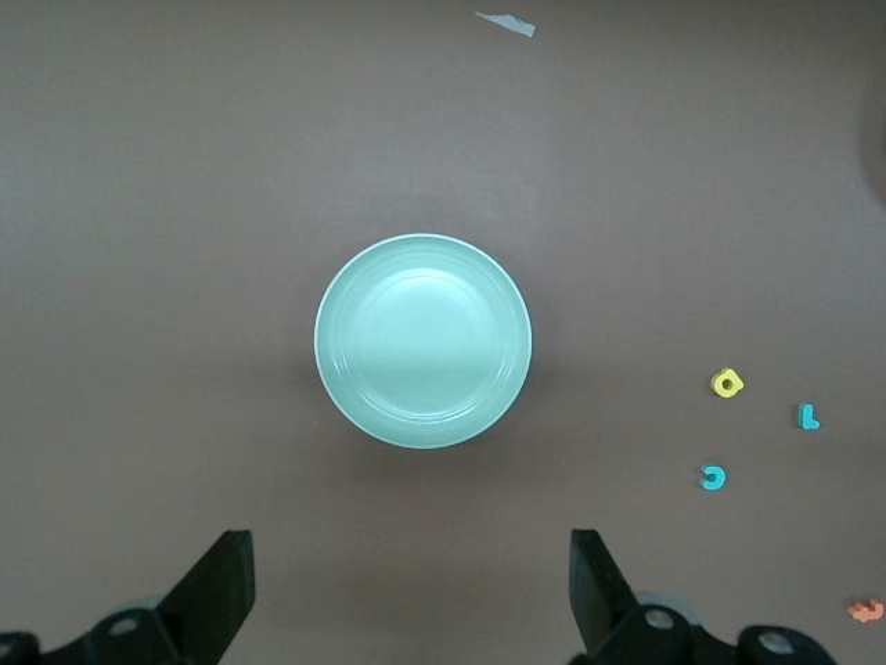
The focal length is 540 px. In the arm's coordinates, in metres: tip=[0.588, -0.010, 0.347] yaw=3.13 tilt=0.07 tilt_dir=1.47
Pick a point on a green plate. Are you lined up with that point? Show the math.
Green plate: at (422, 331)
Going straight down, the gripper lands at: (438, 346)
Error right in the image ≈ -0.015 m
Error up in the image ≈ 0.015 m
Image right, in the arm's axes = (cos(yaw), sin(yaw)) = (cos(3.13), sin(3.13)) = (-1.000, 0.012)
Image up, in the arm's axes = (-sin(yaw), cos(yaw)) = (-0.012, -1.000)
Move = error right × image right + error up × image up = -0.015 × (-1.000, 0.012) + 0.015 × (-0.012, -1.000) = (0.015, -0.015) m
Target = tip + move = (0.588, -0.010) + (0.015, -0.015) = (0.603, -0.025) m
Length of the move = √(0.015² + (-0.015)²) = 0.021 m
Lined up (within 0.02 m)? 0.021 ≥ 0.02, so no
